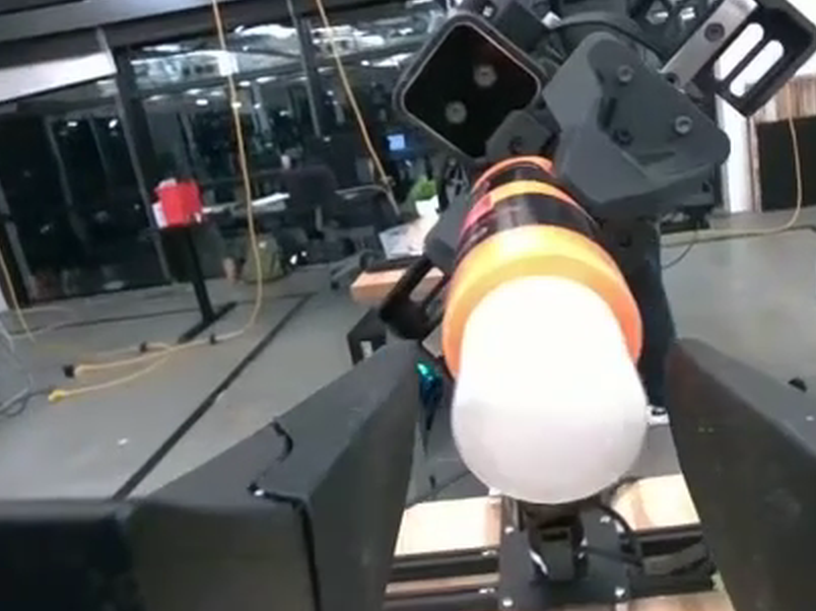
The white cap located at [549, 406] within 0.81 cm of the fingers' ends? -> no
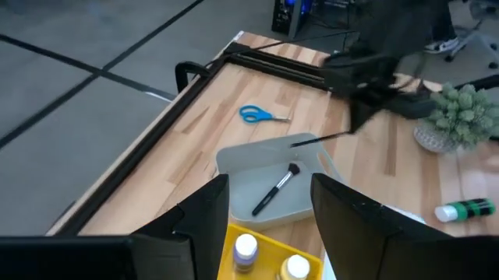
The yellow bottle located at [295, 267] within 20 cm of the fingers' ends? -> no
